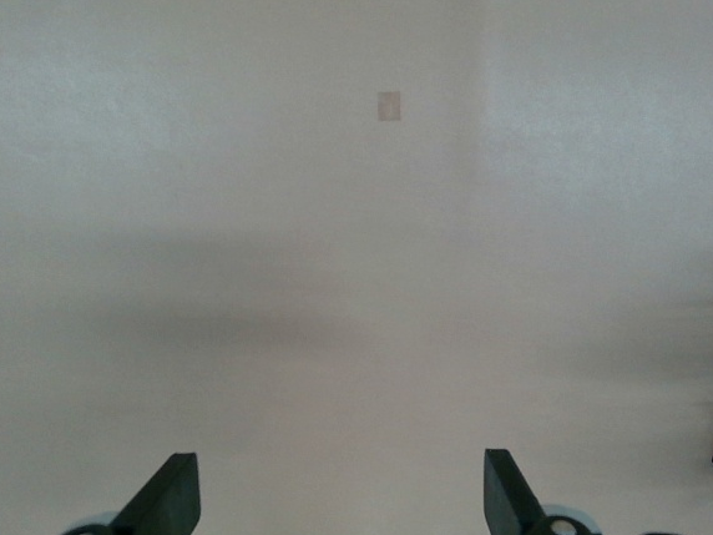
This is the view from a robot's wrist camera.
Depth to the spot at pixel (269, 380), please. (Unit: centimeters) 57.2
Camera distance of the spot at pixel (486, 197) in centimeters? 51.9
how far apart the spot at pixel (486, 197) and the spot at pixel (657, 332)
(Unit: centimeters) 25.0
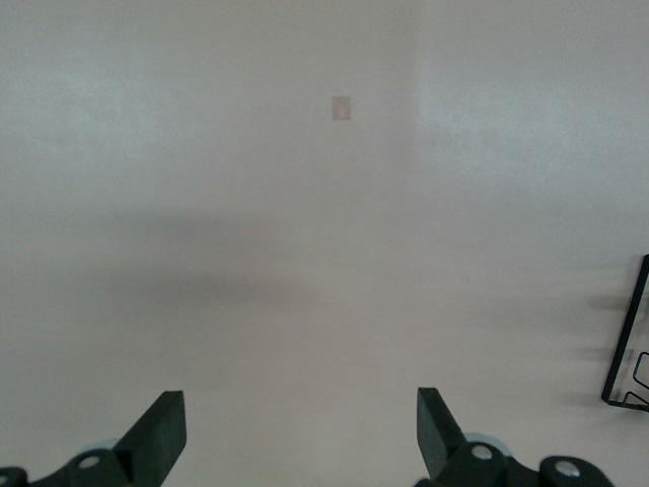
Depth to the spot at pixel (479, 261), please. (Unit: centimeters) 54.2
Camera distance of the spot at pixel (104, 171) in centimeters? 53.4
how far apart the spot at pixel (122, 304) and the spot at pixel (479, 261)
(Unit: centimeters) 51.4
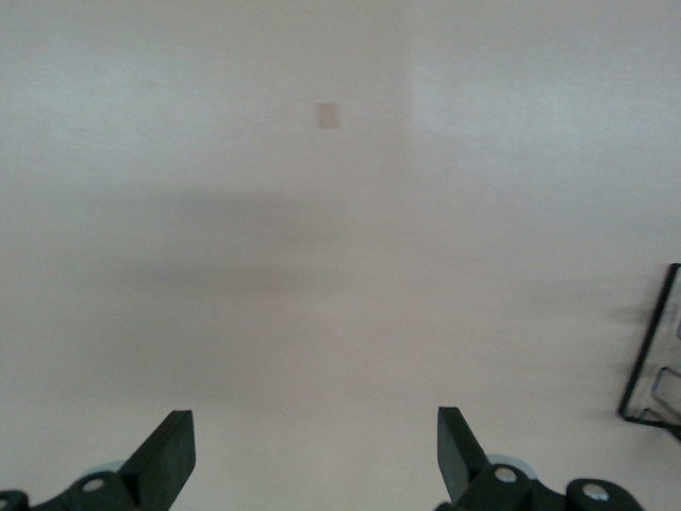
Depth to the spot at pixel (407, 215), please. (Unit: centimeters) 52.3
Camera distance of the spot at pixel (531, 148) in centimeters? 49.1
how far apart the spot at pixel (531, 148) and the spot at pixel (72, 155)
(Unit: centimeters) 58.2
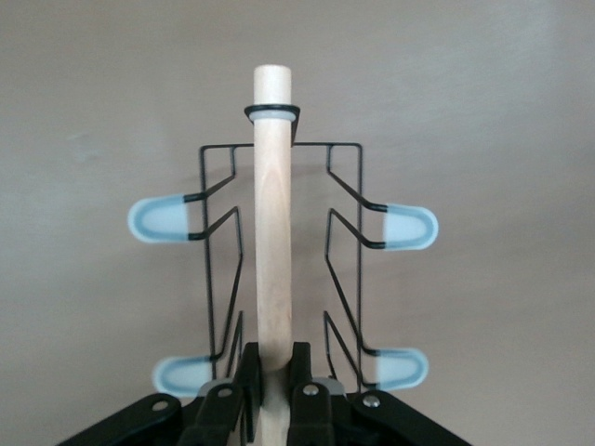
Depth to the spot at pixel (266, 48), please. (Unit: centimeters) 37.5
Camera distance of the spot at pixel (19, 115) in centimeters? 38.4
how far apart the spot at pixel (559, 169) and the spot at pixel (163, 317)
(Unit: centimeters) 47.4
